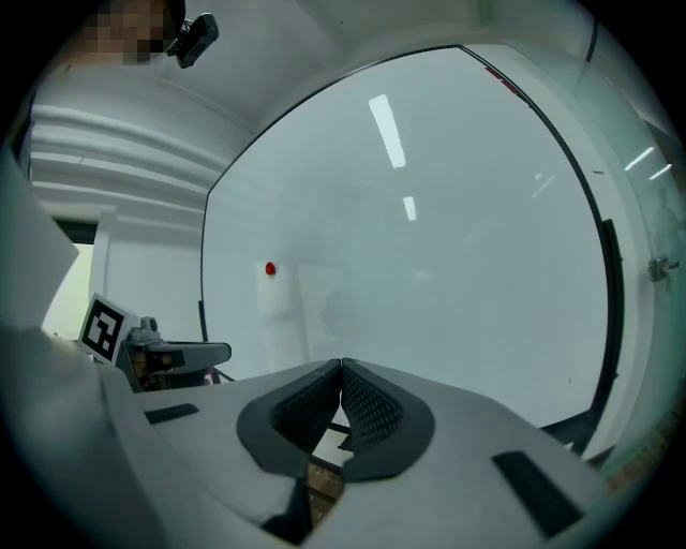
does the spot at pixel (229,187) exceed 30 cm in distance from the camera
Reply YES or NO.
YES.
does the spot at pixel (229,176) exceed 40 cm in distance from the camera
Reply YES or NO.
YES.
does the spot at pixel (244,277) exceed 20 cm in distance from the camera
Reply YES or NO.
YES.
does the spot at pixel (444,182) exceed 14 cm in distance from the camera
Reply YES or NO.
YES.
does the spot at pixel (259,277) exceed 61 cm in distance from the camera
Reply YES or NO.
NO.
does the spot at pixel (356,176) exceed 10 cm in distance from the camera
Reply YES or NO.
YES.
